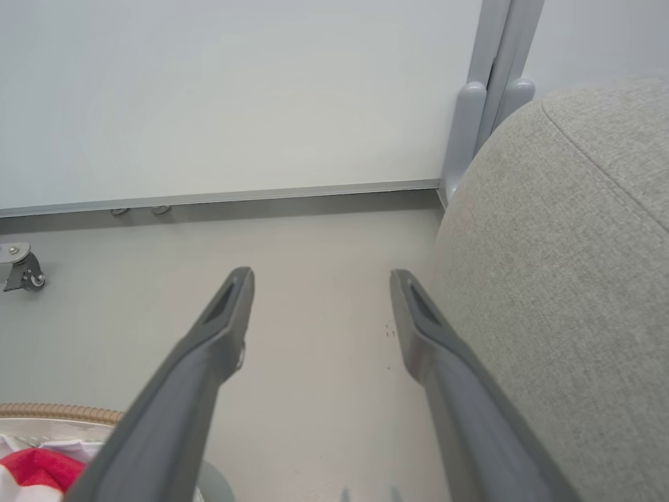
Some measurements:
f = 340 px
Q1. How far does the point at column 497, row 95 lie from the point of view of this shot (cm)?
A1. 50.2 centimeters from the camera.

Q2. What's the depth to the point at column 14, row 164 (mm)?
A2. About 531 millimeters.

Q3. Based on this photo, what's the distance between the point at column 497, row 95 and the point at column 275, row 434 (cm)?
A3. Roughly 54.5 centimeters in a straight line.

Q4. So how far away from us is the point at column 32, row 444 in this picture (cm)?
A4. Its depth is about 29.5 centimeters.

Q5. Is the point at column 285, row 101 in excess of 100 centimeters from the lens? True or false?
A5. False.

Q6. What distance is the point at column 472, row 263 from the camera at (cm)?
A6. I'd estimate 26.4 centimeters.

